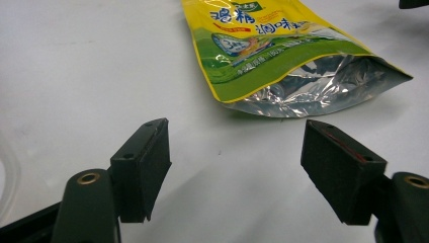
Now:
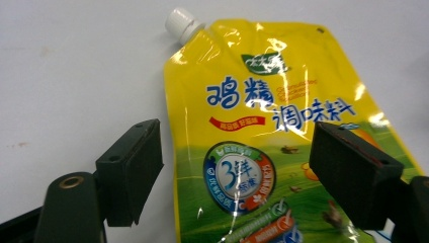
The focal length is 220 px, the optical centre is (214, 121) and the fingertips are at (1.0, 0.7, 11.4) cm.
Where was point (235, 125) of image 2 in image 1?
[230, 30]
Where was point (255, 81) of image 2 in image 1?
[241, 11]
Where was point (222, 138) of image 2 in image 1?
[222, 32]
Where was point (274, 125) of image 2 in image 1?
[257, 32]
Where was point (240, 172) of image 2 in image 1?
[236, 45]
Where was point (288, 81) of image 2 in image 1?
[264, 14]
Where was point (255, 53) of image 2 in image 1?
[239, 2]
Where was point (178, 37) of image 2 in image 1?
out of view
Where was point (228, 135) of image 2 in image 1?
[226, 32]
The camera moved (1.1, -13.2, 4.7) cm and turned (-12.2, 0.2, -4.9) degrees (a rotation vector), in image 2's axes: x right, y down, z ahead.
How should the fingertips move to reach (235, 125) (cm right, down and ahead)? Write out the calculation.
Same point in image 1: (230, 30)
Lens distortion: small
Without the rotation = (230, 30) rotated by (12.2, -0.2, 4.9) degrees = (242, -29)
Shift in y = -29 - 125 = -154 px
Pixels from centre = -29 - 121 = -150 px
Depth = (focal length * move down - pixels from centre * move ahead) / shift = (220 * (-13.2) - (-150) * 4.7) / (-154) = (-2904 - (-705)) / (-154) = -2199 / (-154) = 14.3 cm
Right of the camera = (x - centre x) * depth / focal length = (235 - 214) * 14.3 / 220 = 1.4 cm
Down from the camera = (y - centre y) * depth / focal length = (125 - 121) * 14.3 / 220 = 0.3 cm
Offset = (right, down, depth) - fingertips = (1.4, 0.3, 14.3) - (1.0, 0.7, 11.4) = (0.4, -0.4, 2.9) cm
Between the fingers? no
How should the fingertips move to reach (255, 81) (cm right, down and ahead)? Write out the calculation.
Same point in image 1: (241, 11)
Lens distortion: small
Without the rotation = (241, 11) rotated by (12.2, -0.2, 4.9) degrees = (257, -52)
Shift in y = -52 - 81 = -133 px
Pixels from centre = -52 - 121 = -173 px
Depth = (focal length * move down - pixels from centre * move ahead) / shift = (220 * (-13.2) - (-173) * 4.7) / (-133) = (-2904 - (-813.1)) / (-133) = -2090.9 / (-133) = 15.7 cm
Right of the camera = (x - centre x) * depth / focal length = (255 - 214) * 15.7 / 220 = 2.9 cm
Down from the camera = (y - centre y) * depth / focal length = (81 - 121) * 15.7 / 220 = -2.9 cm
Offset = (right, down, depth) - fingertips = (2.9, -2.9, 15.7) - (1.0, 0.7, 11.4) = (1.9, -3.6, 4.3) cm
Between the fingers? no
